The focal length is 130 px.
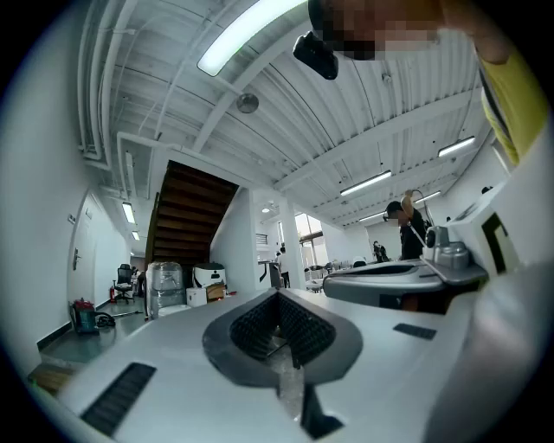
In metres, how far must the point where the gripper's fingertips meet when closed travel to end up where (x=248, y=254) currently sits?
2.027

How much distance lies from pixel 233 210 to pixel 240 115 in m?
1.743

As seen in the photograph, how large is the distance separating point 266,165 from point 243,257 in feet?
5.369

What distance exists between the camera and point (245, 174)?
2.077 metres

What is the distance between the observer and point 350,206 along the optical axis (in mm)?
4283

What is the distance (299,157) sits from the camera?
6.925 feet

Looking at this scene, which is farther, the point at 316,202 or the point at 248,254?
the point at 316,202

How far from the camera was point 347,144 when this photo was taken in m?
1.762

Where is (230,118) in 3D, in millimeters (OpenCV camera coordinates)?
(-542, -1270, 1286)

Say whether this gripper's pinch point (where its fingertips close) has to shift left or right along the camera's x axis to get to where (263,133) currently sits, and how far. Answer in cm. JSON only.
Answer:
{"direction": "left", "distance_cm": 17.2}

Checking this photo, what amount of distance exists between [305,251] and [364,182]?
4.227 metres

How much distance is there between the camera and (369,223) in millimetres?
5349

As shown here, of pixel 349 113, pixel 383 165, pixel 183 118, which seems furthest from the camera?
pixel 383 165

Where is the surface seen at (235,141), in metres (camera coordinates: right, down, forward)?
(-0.578, -1.164, 1.646)

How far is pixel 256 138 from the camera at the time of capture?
1.656 meters

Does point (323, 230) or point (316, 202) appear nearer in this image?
point (316, 202)

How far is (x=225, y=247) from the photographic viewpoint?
8.448 ft

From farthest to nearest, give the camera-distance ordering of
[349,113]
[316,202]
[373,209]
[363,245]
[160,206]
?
[363,245], [373,209], [316,202], [160,206], [349,113]

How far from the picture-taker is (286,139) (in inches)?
67.88

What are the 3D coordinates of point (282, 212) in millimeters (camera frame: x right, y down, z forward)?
(157, -225, 2852)

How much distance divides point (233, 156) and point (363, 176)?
2872mm

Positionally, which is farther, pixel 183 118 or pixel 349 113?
pixel 349 113

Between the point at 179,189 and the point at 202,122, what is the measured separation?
1.150 meters

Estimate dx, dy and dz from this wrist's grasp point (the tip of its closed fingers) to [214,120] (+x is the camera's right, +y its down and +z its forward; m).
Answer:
(-0.686, -1.187, 1.041)

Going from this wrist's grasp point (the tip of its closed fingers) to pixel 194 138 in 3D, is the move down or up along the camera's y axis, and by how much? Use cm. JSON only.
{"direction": "up", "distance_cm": 122.2}

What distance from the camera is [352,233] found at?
5792 millimetres

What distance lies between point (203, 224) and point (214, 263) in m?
0.962
